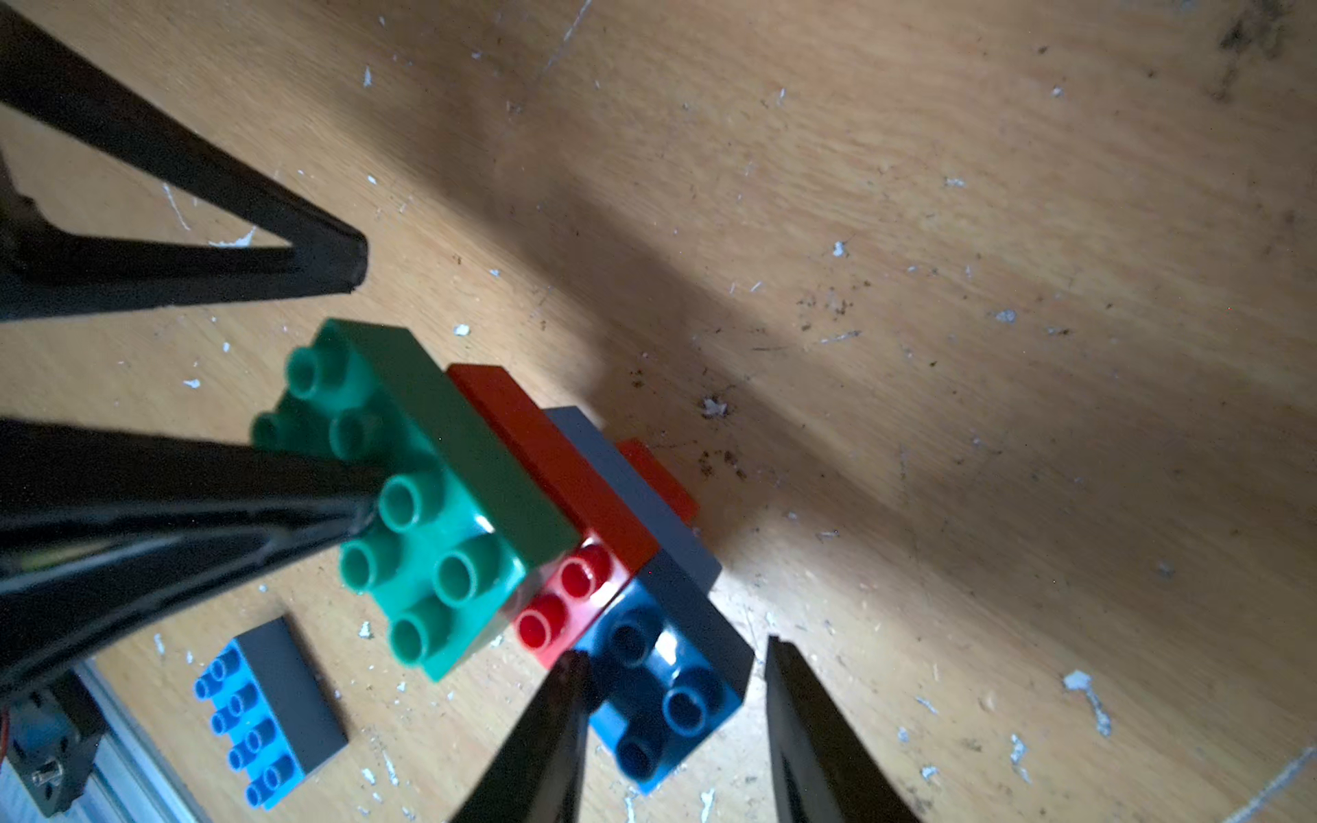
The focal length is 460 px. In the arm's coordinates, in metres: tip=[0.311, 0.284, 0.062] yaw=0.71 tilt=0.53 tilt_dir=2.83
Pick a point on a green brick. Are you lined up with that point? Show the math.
Green brick: at (455, 555)
Spot straight below the gripper: (668, 671)
Error right in the image ≈ -0.030 m
Error up in the image ≈ 0.027 m
Image right, in the arm's axes = (cos(yaw), sin(yaw)) = (cos(0.71), sin(0.71)) = (0.758, 0.652)
Image up, in the arm's axes = (-sin(yaw), cos(yaw)) = (-0.652, 0.758)
Move = error right × image right + error up × image up = -0.030 × (0.758, 0.652) + 0.027 × (-0.652, 0.758) = (-0.040, 0.001) m
New position = tip + move = (0.311, 0.284) + (-0.040, 0.001) = (0.271, 0.285) m
Length of the move = √((-0.040)² + 0.001²) = 0.040 m
Lined up (within 0.02 m)? 0.040 ≥ 0.02, so no
